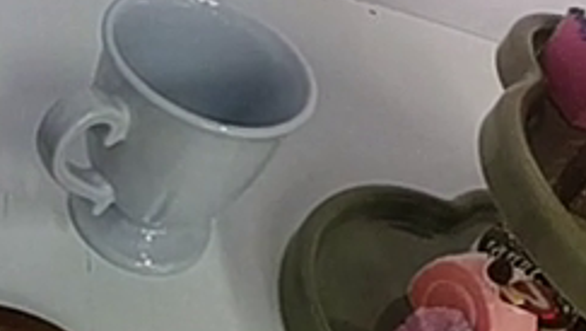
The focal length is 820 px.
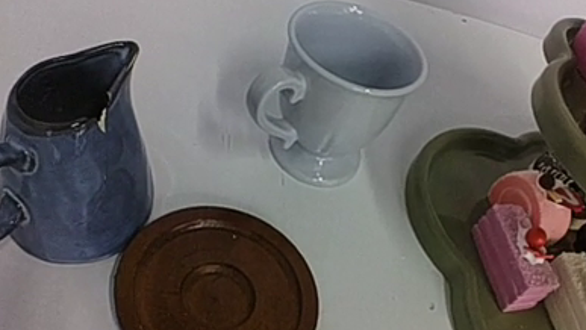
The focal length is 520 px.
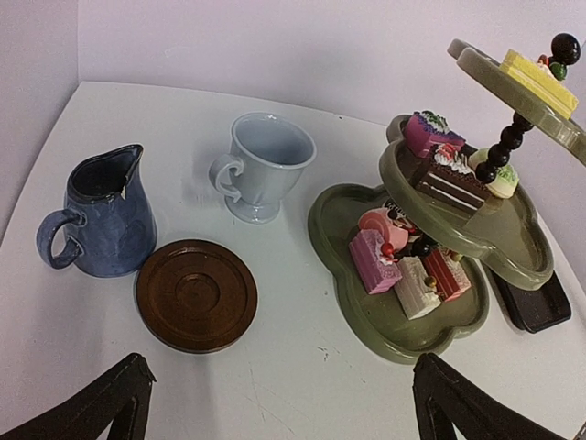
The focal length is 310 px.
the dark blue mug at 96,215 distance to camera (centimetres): 20.8
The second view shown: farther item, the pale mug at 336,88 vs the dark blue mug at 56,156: pale mug
